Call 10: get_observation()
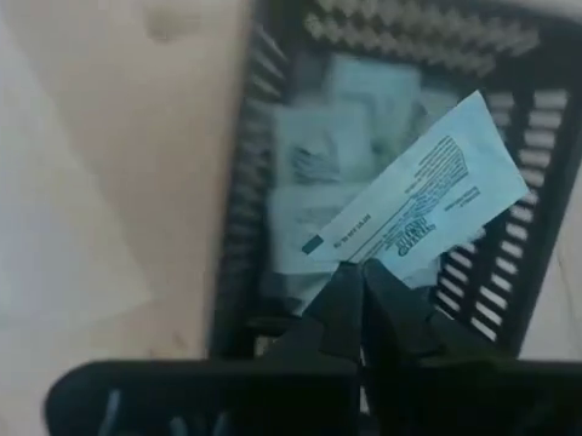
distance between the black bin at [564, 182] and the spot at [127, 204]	168 mm
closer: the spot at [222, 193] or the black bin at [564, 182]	the black bin at [564, 182]
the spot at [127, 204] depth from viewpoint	175 mm
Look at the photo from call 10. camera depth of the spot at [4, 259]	179 mm
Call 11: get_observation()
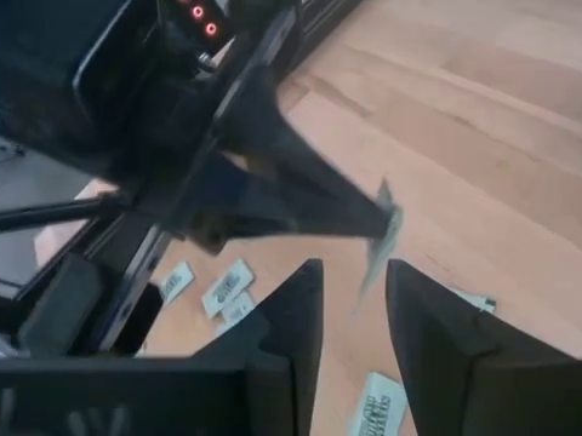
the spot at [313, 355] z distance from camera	85 mm
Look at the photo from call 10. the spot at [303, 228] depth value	156 mm
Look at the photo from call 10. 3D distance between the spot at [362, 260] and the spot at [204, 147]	81 mm
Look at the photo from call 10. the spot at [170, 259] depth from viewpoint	182 mm
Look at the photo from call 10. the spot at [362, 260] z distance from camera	150 mm
